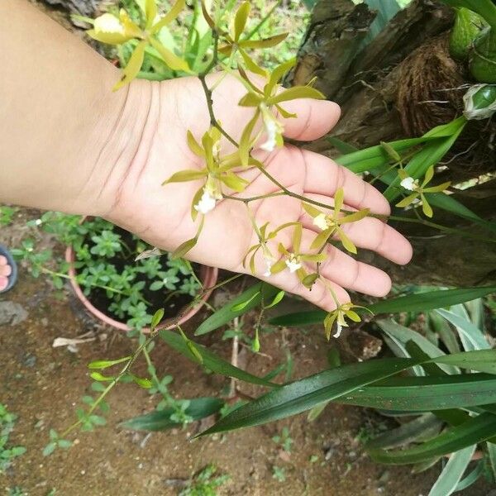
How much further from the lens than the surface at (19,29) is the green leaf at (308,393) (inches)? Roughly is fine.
About 5 in.
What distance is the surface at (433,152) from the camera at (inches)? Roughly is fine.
About 30 in.
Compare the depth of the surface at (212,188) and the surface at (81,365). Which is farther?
The surface at (81,365).
